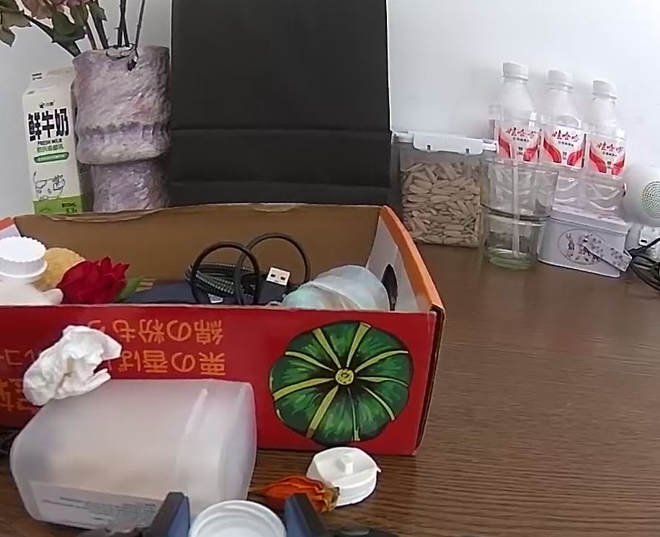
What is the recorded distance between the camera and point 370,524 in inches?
7.48

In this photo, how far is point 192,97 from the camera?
1.958 ft

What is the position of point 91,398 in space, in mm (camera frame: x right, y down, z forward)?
(-91, 48, 187)

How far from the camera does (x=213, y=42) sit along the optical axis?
1.908 feet

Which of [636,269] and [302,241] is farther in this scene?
[636,269]

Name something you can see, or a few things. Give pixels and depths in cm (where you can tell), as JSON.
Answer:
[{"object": "orange scrap", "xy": [296, 484]}, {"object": "frosted plastic tub", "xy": [136, 450], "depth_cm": 16.3}, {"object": "red box", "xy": [165, 364], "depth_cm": 21.6}]

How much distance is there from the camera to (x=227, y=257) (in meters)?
0.436

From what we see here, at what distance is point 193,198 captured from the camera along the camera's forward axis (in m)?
0.624

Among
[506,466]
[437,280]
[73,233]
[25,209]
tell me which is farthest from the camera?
[25,209]

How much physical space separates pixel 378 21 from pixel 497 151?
19.2 centimetres

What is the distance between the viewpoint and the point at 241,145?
23.82 inches

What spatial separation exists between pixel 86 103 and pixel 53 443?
55.2 centimetres

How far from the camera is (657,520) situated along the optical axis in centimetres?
19.2

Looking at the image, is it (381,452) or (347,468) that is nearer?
(347,468)

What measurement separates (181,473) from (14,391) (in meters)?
0.123

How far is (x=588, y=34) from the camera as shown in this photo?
612 mm

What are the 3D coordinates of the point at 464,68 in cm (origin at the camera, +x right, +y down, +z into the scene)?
(17.9, -26.3, 65.2)
